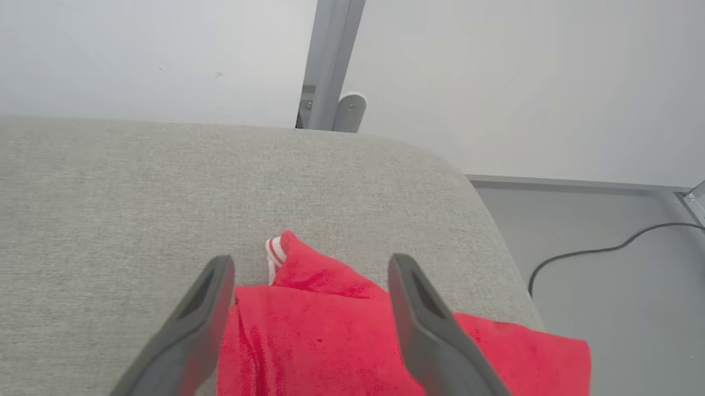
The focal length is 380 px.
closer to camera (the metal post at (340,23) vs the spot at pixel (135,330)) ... The spot at pixel (135,330)
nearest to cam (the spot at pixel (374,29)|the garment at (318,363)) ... The garment at (318,363)
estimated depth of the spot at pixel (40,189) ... 24.1 cm
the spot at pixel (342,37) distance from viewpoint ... 55.2 cm
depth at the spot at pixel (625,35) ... 71.0 cm
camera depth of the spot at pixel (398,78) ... 64.6 cm
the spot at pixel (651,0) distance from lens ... 66.5 cm
